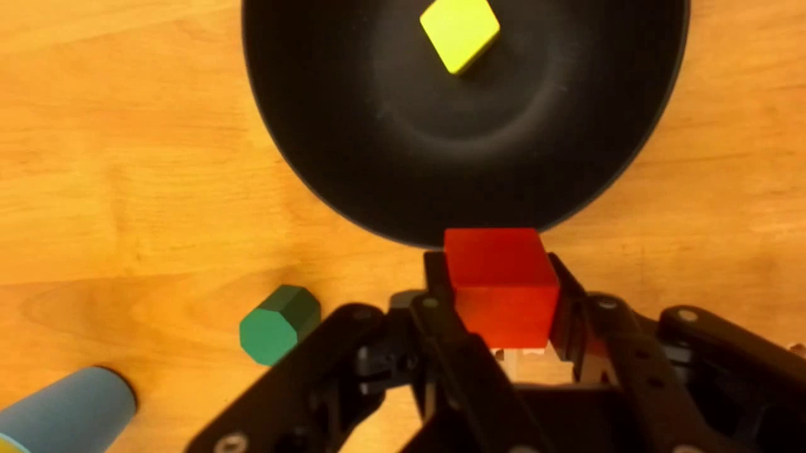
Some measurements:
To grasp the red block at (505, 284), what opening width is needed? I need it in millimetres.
32 millimetres
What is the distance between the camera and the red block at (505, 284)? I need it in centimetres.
13.9 centimetres
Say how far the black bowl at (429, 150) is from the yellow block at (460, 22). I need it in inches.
2.7 inches
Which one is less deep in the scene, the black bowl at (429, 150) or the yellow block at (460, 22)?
the yellow block
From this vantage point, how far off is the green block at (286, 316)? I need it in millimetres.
267 millimetres
